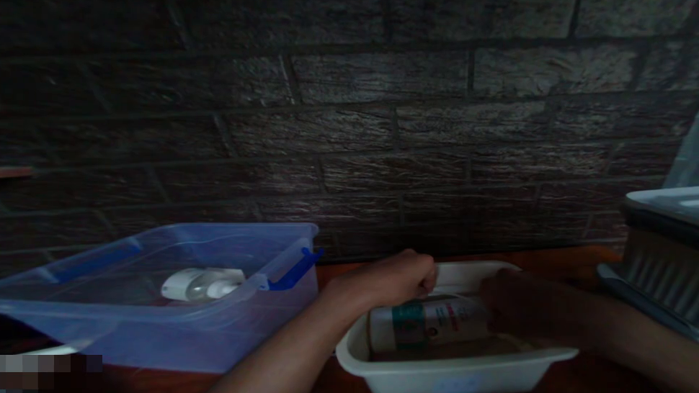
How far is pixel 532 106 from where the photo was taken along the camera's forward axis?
0.36 m

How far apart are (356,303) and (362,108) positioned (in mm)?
405

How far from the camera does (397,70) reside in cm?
38.3

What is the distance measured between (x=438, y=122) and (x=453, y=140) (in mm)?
53

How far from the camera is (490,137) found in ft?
1.31

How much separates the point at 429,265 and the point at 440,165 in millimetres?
284

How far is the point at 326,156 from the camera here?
47.8cm

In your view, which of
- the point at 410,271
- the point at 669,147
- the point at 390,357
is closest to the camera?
the point at 410,271

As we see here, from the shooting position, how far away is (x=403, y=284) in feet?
0.75

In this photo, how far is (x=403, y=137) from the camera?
1.424 ft

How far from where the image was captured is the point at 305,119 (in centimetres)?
45.2

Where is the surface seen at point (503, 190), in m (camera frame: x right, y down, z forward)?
(0.340, -0.020, 0.439)

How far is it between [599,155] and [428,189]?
381 millimetres

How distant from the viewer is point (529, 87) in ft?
1.14

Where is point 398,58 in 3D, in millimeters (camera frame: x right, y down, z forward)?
(84, -305, 377)

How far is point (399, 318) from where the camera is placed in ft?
0.95

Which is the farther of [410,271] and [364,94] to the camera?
[364,94]

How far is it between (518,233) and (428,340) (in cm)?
40.5

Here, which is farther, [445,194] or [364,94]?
[445,194]

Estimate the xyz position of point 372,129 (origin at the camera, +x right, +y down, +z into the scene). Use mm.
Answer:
(48, -168, 437)

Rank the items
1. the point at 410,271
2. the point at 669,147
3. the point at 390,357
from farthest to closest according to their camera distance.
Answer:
the point at 669,147 → the point at 390,357 → the point at 410,271

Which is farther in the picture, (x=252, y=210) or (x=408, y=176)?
(x=252, y=210)

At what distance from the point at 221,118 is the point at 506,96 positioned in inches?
20.25
